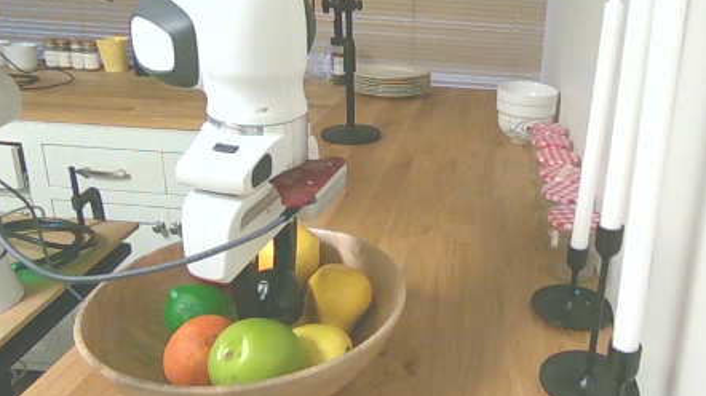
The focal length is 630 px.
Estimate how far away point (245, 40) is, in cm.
49.6
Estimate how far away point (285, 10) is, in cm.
50.3
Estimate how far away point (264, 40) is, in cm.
50.0
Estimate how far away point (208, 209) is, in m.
0.504
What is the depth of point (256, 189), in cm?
52.8
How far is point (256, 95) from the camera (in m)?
0.518
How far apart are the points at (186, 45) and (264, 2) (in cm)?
8.3
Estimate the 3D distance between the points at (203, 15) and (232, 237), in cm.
18.3
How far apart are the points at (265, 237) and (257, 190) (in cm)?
6.7
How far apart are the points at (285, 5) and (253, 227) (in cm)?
19.5
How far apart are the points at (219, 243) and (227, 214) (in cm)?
2.5
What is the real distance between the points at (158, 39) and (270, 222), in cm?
18.7
